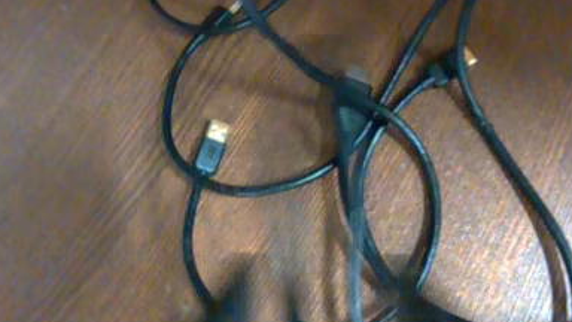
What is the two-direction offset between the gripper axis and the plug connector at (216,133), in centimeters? The gripper should go 6.5 cm left and 6.2 cm down.
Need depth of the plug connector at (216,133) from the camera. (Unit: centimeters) Roughly 28.9 cm.
